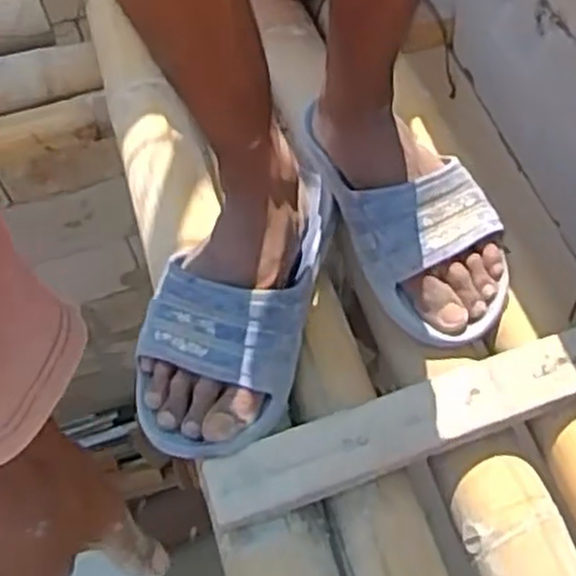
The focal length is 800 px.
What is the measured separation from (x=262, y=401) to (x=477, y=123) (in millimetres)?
504

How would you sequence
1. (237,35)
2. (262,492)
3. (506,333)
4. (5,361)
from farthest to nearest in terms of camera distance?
(506,333)
(262,492)
(237,35)
(5,361)

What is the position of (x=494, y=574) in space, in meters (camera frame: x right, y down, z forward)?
(0.136, 0.188, 0.532)

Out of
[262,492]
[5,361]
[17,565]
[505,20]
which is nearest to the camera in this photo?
[5,361]

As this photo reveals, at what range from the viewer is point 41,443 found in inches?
15.42

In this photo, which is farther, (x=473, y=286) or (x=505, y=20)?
(x=505, y=20)

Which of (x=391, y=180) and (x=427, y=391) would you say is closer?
(x=427, y=391)

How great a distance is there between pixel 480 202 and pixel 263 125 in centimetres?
18.7

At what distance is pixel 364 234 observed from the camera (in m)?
0.620

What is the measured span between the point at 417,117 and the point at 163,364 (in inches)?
12.92

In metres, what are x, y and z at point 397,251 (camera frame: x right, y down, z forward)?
(0.083, -0.027, 0.602)

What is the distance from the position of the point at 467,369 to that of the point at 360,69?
233mm

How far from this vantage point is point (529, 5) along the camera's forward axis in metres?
0.706

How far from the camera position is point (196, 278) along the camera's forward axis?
0.578 m

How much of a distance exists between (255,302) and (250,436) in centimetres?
9.2

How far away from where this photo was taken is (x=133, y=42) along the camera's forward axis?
78.0cm

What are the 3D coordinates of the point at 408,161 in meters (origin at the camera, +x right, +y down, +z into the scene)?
(0.095, -0.099, 0.622)

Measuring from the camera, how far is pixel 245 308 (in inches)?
22.31

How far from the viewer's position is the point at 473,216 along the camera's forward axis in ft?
2.025

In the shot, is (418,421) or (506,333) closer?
(418,421)

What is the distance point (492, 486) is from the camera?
54.8cm

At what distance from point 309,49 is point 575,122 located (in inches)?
12.38

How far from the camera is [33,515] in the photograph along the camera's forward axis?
1.340 ft
